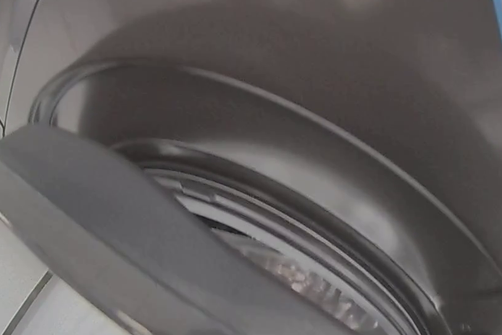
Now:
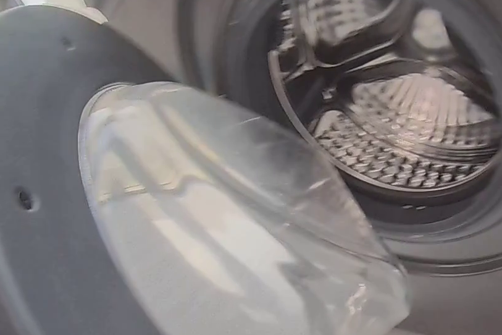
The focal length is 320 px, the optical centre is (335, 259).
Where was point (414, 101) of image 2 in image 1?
hidden
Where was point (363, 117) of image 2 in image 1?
hidden
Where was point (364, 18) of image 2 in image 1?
hidden
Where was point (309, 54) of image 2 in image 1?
hidden
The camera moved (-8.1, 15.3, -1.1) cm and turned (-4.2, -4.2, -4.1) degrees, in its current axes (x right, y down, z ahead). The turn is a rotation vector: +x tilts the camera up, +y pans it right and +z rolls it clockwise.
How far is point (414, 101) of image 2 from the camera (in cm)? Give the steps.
Match in image 1: hidden, so can't triangulate
Depth ≈ 53.7 cm
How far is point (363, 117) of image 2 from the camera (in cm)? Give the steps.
Match in image 1: hidden, so can't triangulate
Depth ≈ 60.8 cm
